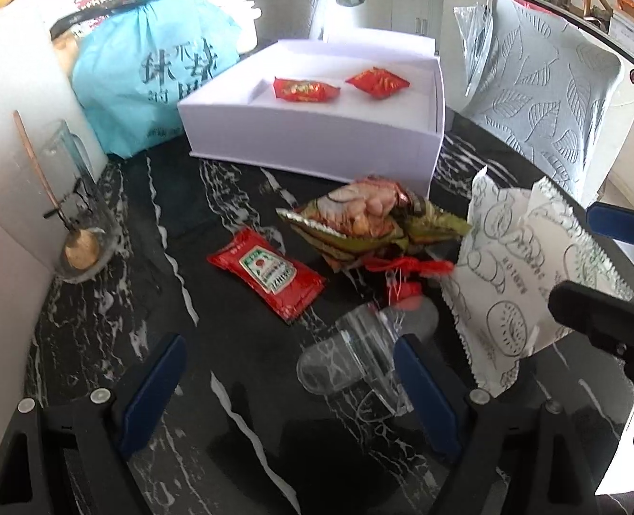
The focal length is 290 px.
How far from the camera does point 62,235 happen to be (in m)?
0.143

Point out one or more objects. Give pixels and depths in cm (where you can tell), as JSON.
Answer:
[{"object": "dark marble table", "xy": [215, 241], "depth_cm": 20.0}, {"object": "white kiwi-print pouch", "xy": [520, 274], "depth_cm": 11.9}, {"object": "white box", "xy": [314, 146], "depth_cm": 21.1}, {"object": "brown-green snack bag", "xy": [362, 214], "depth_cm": 15.0}, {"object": "clear plastic wrapper", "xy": [348, 355]}, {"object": "red ketchup packet", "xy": [267, 272], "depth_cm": 17.4}]

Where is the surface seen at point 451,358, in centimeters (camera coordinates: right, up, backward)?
(7.8, -5.7, -14.8)

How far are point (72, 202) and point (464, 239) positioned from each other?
10.07 inches

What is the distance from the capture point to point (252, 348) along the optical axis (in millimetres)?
156

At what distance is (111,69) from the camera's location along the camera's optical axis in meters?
0.178

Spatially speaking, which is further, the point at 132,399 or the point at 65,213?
the point at 65,213

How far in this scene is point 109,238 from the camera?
19.0 centimetres

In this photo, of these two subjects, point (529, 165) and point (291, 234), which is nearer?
point (291, 234)

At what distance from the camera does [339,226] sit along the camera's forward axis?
6.10 inches

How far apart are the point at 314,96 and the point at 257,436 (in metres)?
0.327

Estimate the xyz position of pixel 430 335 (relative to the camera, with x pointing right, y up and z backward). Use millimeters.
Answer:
(60, -41, -142)

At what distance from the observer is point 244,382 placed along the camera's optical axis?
0.145 metres

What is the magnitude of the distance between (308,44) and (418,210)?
0.322 m

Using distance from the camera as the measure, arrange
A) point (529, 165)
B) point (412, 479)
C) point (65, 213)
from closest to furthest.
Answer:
point (412, 479)
point (65, 213)
point (529, 165)

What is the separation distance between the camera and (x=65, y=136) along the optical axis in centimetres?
12.3

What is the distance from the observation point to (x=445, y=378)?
0.082 metres

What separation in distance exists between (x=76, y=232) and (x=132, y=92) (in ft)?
0.474
